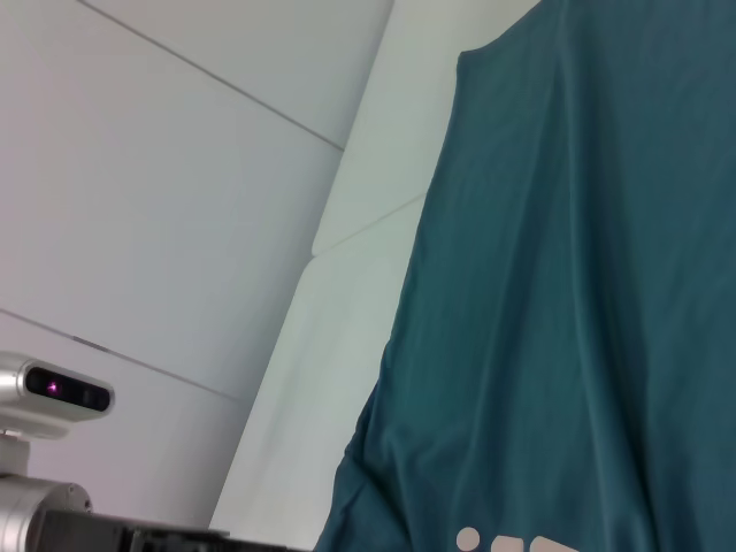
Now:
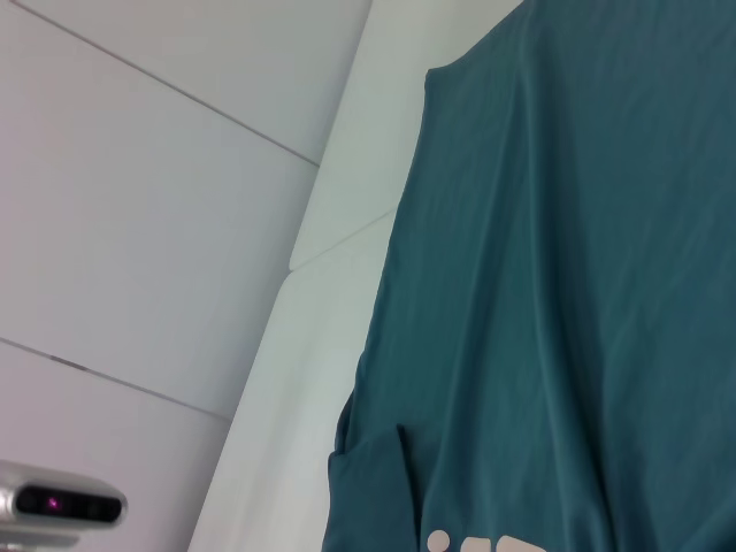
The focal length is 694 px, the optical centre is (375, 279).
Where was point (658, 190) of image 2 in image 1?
[709, 181]
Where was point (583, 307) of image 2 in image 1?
[626, 302]
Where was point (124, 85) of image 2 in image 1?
[150, 65]
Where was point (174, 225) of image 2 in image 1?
[197, 208]
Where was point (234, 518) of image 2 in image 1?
[253, 503]
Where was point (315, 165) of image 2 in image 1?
[340, 149]
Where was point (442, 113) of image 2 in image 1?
[474, 97]
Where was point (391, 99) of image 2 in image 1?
[420, 83]
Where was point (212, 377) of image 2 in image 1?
[232, 361]
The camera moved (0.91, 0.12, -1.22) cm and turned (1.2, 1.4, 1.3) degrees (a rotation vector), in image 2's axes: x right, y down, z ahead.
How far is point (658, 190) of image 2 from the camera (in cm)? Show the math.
Same point in image 1: (709, 181)
Lens distortion: small
Corrected for the turn = (709, 181) rotated by (-1.2, -1.4, -1.3) degrees = (685, 190)
Parallax in x = 685 - 658 = 27 px
Pixels from centre = 685 - 375 = 310 px
Depth = (focal length * move right - pixels from centre * move ahead) / parallax = (694 * 0.91 - 310 * (-1.22)) / 27 = (631.54 - (-378.2)) / 27 = 1009.74 / 27 = 37.4 cm
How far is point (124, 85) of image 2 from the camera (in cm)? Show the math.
Same point in image 1: (150, 65)
Lens distortion: small
Corrected for the turn = (150, 65) rotated by (-1.2, -1.4, -1.3) degrees = (128, 84)
Parallax in x = 128 - 124 = 4 px, too small to triangulate
Depth by eye ~ 95.6 cm
